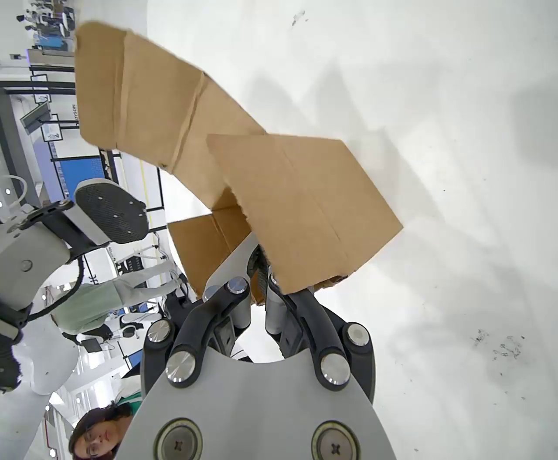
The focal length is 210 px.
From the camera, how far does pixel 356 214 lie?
0.122 meters

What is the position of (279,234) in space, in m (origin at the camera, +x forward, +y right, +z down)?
(0.092, 0.004, 0.004)

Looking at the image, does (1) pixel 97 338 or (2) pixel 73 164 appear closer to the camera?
(1) pixel 97 338

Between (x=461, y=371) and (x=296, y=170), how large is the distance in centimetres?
17.7

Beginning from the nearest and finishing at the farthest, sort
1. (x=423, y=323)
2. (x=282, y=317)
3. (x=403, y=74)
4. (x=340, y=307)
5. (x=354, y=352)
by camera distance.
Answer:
(x=354, y=352), (x=282, y=317), (x=403, y=74), (x=423, y=323), (x=340, y=307)

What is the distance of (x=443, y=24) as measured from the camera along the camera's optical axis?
0.096m

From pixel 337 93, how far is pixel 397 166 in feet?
0.228

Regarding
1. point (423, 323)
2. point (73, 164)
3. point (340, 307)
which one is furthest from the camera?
point (73, 164)

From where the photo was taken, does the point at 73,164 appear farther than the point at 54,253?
Yes

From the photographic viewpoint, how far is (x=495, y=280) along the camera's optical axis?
109 mm

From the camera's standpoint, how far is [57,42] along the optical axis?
2.688 m

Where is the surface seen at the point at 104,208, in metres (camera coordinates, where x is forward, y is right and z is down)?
(0.151, -0.119, -0.012)

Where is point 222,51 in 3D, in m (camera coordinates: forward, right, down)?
(0.228, -0.052, -0.196)

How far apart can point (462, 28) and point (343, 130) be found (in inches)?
3.24

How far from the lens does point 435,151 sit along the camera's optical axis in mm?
116

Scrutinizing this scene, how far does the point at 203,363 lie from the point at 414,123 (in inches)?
6.24

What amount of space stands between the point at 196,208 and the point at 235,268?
1.104 ft

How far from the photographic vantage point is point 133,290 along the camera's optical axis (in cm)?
226.7

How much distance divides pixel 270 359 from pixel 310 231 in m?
0.308

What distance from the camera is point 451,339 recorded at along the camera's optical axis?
0.435 feet

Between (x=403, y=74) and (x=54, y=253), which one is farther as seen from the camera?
(x=54, y=253)

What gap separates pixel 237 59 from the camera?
8.49 inches

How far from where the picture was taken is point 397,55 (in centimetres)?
11.6
